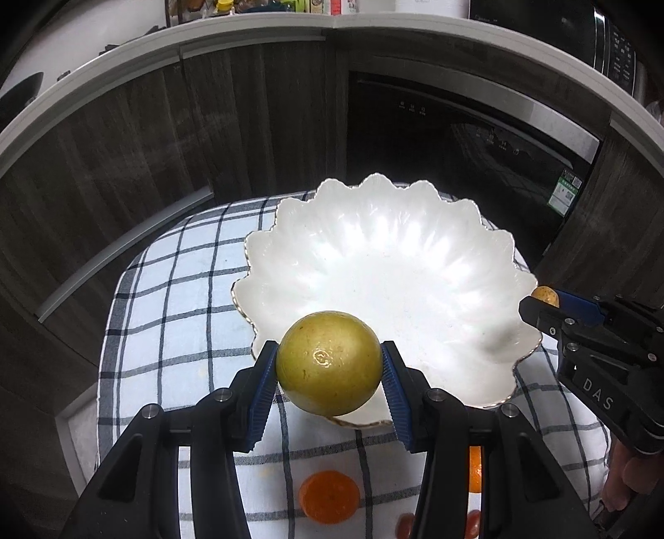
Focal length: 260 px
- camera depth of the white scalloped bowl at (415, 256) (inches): 11.6
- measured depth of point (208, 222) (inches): 13.8
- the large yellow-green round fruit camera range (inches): 3.4
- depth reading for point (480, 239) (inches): 10.1
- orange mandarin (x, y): (330, 497)
